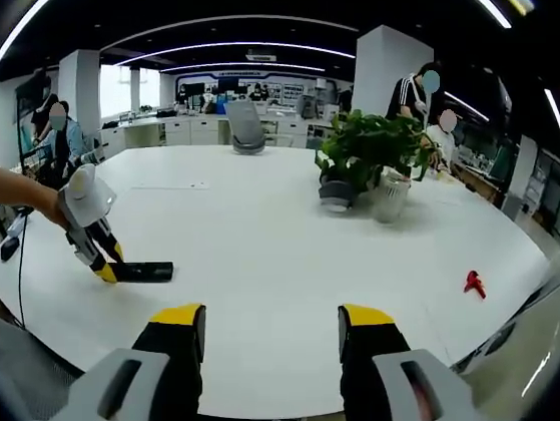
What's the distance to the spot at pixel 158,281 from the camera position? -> 11.9 in
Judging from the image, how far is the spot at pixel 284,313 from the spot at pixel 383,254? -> 10.4 in
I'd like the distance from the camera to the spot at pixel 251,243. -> 16.6 in
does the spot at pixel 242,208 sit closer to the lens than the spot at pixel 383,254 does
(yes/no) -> no
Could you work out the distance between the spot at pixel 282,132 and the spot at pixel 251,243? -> 92.5 in
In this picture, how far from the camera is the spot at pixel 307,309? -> 11.6 in
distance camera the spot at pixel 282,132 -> 99.6 in
